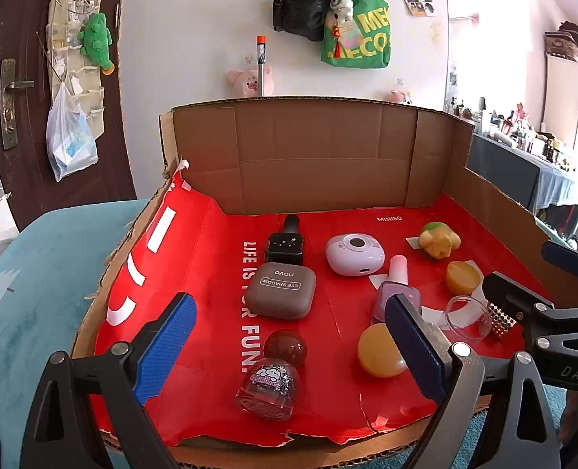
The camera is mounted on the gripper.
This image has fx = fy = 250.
pixel column 399, row 246 vs pixel column 248, row 208 farther: Pixel column 248, row 208
distance from pixel column 306, row 387 to pixel column 248, row 208: 0.215 m
depth to pixel column 151, row 230: 0.183 m
pixel column 306, row 387 camera distance: 0.132 m
farthest of pixel column 214, row 232 and pixel column 300, row 418: Pixel column 214, row 232
measured depth of pixel column 227, row 348: 0.155 m
direct distance pixel column 214, row 232–pixel column 300, row 418: 0.191 m
point-to-point distance pixel column 151, row 230–pixel column 227, row 348: 0.111 m
